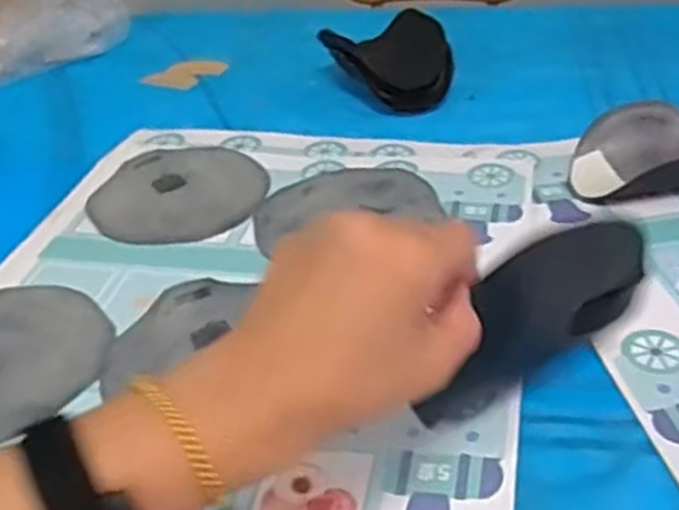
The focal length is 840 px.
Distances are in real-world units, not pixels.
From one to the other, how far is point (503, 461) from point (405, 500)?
5.8 cm

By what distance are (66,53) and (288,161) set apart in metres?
0.446

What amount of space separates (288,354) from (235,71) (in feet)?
2.419

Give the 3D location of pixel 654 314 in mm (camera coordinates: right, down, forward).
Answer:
(209, 39, 554)

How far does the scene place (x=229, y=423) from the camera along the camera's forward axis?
30.8cm

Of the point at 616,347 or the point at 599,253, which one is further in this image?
the point at 616,347

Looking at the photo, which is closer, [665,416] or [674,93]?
[665,416]

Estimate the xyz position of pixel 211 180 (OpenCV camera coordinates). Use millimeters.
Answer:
(-113, -68, 759)

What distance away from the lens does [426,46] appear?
2.897 ft

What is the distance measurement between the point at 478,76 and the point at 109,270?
46.8cm

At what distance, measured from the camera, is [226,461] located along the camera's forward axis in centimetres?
30.7

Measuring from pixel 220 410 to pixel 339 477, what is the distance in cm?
18.4

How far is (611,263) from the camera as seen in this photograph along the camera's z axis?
0.446m

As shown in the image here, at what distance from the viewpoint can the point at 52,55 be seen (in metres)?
1.056

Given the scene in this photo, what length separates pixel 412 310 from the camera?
0.333 meters

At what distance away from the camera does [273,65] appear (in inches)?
39.43

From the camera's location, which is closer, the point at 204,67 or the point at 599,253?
the point at 599,253

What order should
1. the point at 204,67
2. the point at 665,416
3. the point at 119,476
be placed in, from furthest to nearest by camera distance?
the point at 204,67, the point at 665,416, the point at 119,476

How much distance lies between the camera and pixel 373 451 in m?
0.487

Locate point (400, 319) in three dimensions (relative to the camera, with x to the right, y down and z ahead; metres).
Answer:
(0.024, 0.024, 0.330)

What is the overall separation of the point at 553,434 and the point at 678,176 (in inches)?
10.76

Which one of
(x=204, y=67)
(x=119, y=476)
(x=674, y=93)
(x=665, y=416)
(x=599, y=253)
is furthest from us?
(x=204, y=67)

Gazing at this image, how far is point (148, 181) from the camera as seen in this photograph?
2.486 ft
